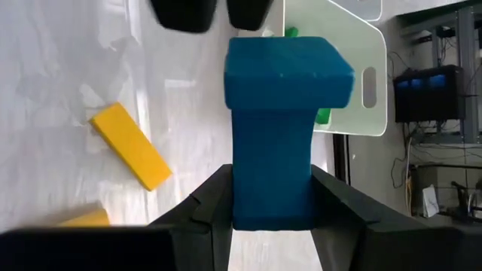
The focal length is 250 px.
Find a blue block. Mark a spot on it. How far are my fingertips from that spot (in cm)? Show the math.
Where the fingertips would meet: pixel (264, 177), depth ≈ 10.9 cm
Blue block: pixel (290, 78), depth ≈ 5.7 cm
Ahead = object depth - fingertip depth = 5.7 - 10.9 = -5.2 cm
Right of the fingertips ≈ 0.1 cm
Down from the fingertips ≈ -3.2 cm
Straight-line distance = sqrt(ahead^2 + right^2 + down^2) = sqrt((-5.2)^2 + 0.1^2 + (-3.2)^2) = 6.1 cm
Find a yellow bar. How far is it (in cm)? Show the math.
Position in the image: (116, 126)
Edges: (103, 110), (161, 182)
Size in pixels = sqrt((161 - 103)^2 + (182 - 110)^2) = 92 px
Physical size ≈ 7.4 cm
Distance = focal length * physical size / size in pixels = 250 * 7.4 / 92 = 20.1 cm
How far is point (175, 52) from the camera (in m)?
0.241
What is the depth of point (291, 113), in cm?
7.3
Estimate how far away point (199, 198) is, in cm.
7.4
